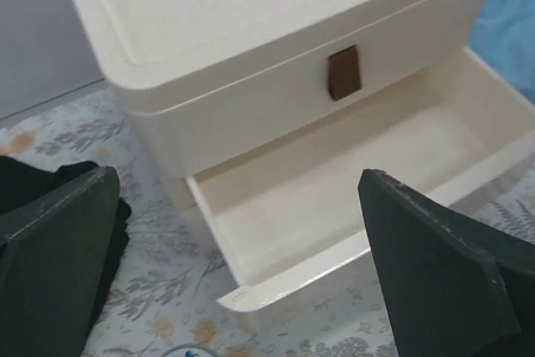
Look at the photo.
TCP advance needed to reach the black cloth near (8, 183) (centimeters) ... 18
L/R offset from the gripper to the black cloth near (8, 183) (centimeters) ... 25 left
